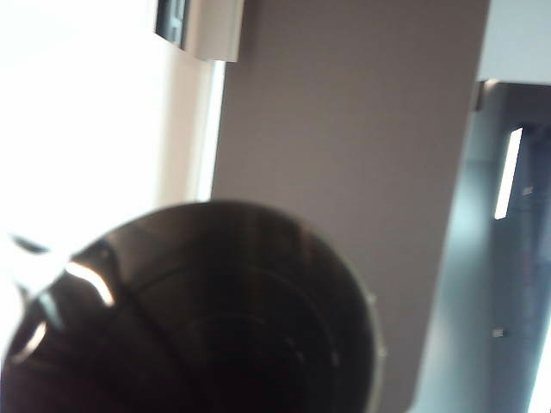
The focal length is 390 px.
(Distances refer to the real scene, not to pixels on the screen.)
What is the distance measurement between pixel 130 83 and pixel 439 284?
0.409m

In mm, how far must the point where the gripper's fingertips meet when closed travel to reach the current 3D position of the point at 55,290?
69

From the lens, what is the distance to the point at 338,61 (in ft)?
1.602

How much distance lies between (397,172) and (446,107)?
91 millimetres

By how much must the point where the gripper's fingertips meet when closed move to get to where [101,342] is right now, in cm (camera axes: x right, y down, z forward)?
(-4.7, 0.5, 2.6)

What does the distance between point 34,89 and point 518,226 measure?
5.961 metres

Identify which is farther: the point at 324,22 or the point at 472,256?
the point at 472,256

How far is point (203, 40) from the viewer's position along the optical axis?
0.501 meters

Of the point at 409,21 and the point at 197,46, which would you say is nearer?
the point at 409,21

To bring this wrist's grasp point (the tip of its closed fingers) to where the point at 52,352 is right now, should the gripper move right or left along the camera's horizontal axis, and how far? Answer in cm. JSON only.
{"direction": "left", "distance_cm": 5.8}

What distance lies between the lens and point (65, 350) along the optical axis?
117 mm

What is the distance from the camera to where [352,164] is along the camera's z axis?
1.607ft

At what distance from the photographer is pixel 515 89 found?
17.563 ft

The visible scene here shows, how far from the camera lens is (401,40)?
1.523ft

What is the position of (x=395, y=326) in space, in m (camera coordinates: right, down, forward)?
(0.141, 0.149, 0.482)

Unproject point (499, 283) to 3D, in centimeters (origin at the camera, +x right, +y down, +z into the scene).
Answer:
(286.3, 102.2, 513.8)

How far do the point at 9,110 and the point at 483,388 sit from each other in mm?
5835

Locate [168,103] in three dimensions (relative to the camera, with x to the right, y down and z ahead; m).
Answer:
(-0.134, -0.121, 0.468)

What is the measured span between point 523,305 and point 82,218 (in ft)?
19.270

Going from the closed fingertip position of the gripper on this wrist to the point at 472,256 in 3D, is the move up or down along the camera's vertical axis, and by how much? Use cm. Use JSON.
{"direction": "down", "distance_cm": 65.1}

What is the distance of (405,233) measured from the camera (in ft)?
1.553

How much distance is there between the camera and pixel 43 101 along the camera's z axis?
1.012 ft

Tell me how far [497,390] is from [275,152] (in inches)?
220.40

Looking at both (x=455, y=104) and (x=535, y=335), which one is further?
(x=535, y=335)

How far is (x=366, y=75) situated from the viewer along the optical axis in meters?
0.479

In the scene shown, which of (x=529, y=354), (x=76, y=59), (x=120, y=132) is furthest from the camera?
(x=529, y=354)

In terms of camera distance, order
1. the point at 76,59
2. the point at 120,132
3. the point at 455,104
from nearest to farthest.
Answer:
the point at 76,59 < the point at 120,132 < the point at 455,104
